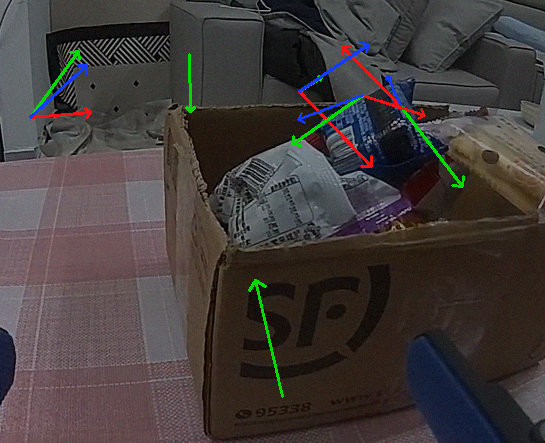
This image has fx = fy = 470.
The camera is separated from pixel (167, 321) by 0.277 metres.
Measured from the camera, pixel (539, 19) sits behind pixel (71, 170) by 2.094 metres.
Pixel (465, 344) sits 0.209 metres from the camera.
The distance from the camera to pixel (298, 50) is 1.482 metres.
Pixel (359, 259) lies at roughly 0.162 metres from the camera.
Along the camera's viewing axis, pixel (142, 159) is 0.497 metres out.
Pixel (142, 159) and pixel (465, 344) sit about 0.393 metres from each other.
